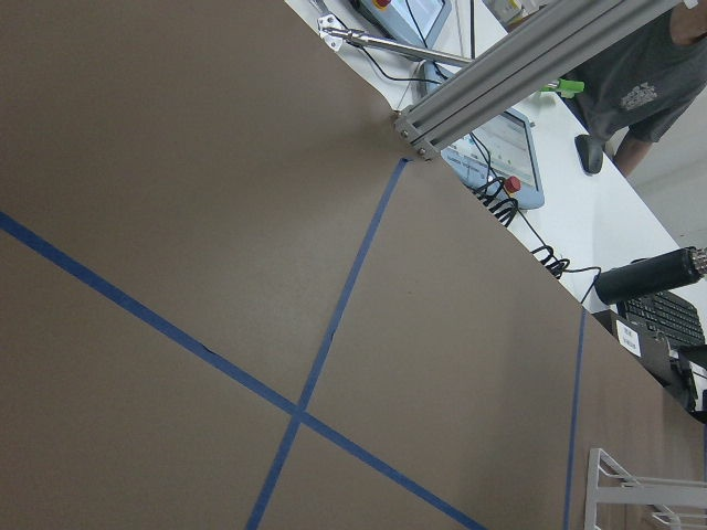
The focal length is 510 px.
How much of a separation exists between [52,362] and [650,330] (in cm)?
115.8

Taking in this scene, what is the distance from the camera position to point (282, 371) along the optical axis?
0.441 m

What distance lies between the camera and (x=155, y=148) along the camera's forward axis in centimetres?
43.0

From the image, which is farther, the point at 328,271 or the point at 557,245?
the point at 557,245

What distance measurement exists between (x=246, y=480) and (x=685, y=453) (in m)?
0.833

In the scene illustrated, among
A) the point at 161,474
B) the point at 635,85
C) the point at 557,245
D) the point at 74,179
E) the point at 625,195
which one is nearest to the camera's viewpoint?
the point at 161,474

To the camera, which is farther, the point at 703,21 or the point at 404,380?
the point at 703,21

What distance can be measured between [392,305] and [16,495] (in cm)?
35.8

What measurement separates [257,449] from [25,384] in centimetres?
17.0

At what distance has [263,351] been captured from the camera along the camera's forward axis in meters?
0.435

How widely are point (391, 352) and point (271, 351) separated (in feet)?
0.460

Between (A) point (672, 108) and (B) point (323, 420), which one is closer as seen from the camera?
(B) point (323, 420)

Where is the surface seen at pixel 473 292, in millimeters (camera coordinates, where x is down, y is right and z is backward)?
(30, 150, -645)

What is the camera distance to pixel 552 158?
3.768ft

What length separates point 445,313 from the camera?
59.9 cm

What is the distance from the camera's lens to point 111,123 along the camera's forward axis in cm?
41.2

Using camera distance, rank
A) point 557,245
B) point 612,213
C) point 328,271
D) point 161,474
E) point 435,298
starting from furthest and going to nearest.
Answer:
point 612,213
point 557,245
point 435,298
point 328,271
point 161,474

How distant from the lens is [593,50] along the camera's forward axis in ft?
1.625

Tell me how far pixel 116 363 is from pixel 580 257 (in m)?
0.975

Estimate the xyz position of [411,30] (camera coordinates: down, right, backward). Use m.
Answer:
(-0.405, 0.098, -0.875)

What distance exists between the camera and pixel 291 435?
42.7 cm

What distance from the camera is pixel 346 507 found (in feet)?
1.439

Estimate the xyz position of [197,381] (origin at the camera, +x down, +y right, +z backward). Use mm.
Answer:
(87, -120, -392)
